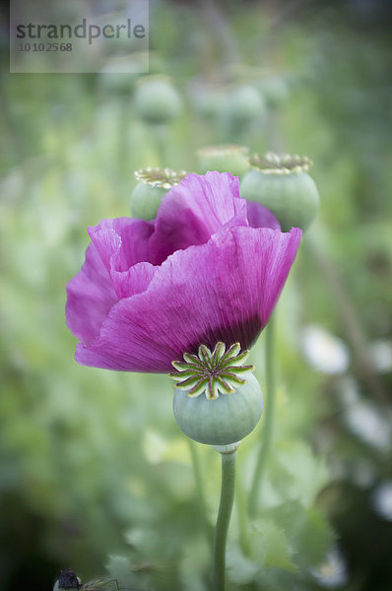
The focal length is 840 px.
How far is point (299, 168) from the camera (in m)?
0.390
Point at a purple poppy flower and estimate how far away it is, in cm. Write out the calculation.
Location: (178, 279)
Edges: (74, 334), (294, 228)
Span in pixels = √((294 - 74)² + (334 - 228)²) = 244 px
Physical span ≈ 9.7 cm
Depth = focal length × physical span / span in pixels = 840 × 9.7 / 244 = 33.4 cm
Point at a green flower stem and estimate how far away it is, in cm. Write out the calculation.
Location: (267, 420)
Edges: (255, 516), (273, 315)
Span in pixels = √((273 - 255)² + (516 - 315)²) = 202 px
Physical span ≈ 10.5 cm
Depth = focal length × physical span / span in pixels = 840 × 10.5 / 202 = 43.7 cm
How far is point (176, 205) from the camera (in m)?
0.349
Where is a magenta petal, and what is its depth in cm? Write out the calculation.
Location: (198, 301)
Edges: (86, 364), (300, 234)
Span in pixels = √((300 - 86)² + (364 - 234)²) = 250 px
Physical span ≈ 9.7 cm
Depth = focal length × physical span / span in pixels = 840 × 9.7 / 250 = 32.6 cm
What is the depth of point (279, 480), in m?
0.534
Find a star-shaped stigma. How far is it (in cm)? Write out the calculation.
Location: (212, 370)
Edges: (171, 378), (253, 365)
Span in pixels = √((253 - 171)² + (378 - 365)²) = 83 px
Physical span ≈ 3.2 cm
Depth = focal length × physical span / span in pixels = 840 × 3.2 / 83 = 32.4 cm
